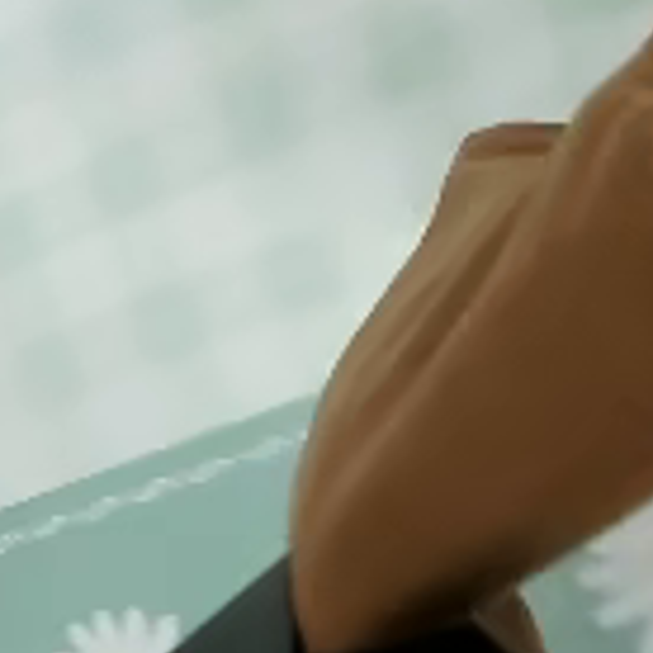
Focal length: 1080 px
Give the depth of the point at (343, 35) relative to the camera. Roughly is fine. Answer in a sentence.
Seen from the camera, the point at (343, 35) lies at a depth of 53 cm.
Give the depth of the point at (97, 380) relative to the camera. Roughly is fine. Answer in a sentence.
Seen from the camera, the point at (97, 380) lies at a depth of 59 cm.
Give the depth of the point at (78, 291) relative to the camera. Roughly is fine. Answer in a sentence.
Seen from the camera, the point at (78, 291) lies at a depth of 59 cm.
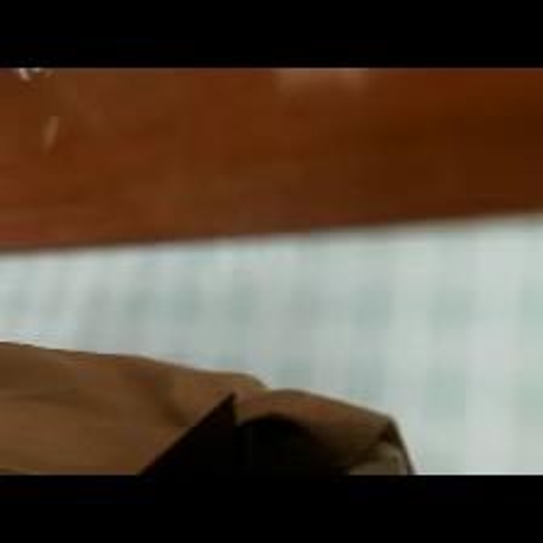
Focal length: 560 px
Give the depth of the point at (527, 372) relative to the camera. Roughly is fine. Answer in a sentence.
Seen from the camera, the point at (527, 372) lies at a depth of 49 cm.
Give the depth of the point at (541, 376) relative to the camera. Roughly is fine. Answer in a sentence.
Seen from the camera, the point at (541, 376) lies at a depth of 48 cm.
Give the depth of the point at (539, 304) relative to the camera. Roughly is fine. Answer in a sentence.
Seen from the camera, the point at (539, 304) lies at a depth of 49 cm.
